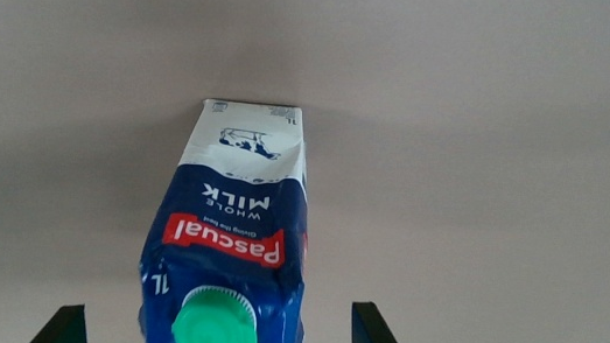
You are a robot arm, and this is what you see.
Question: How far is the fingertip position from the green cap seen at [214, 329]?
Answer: about 1.4 cm

